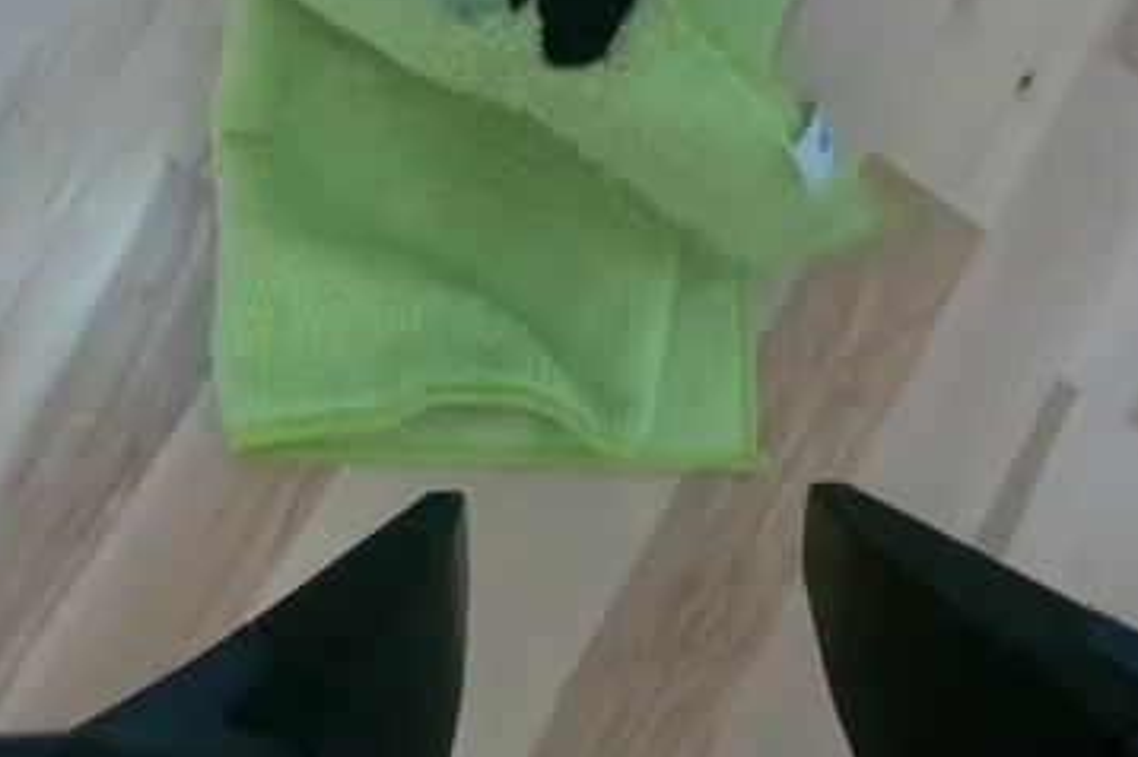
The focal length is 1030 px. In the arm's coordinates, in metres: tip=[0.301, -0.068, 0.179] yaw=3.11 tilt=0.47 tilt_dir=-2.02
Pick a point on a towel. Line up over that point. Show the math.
Towel: pixel (503, 217)
Where the gripper would land: (444, 474)
Error right in the picture ≈ 0.016 m
Error up in the picture ≈ 0.073 m
Picture right, in the arm's axes = (cos(yaw), sin(yaw)) = (cos(3.11), sin(3.11)) = (-1.000, 0.032)
Picture up, in the arm's axes = (-sin(yaw), cos(yaw)) = (-0.032, -1.000)
Move = error right × picture right + error up × picture up = 0.016 × (-1.000, 0.032) + 0.073 × (-0.032, -1.000) = (-0.018, -0.072) m
Target = tip + move = (0.301, -0.068) + (-0.018, -0.072) = (0.283, -0.140) m
Length of the move = √((-0.018)² + (-0.072)²) = 0.074 m
Lined up already (within 0.02 m)? 0.074 ≥ 0.02, so no
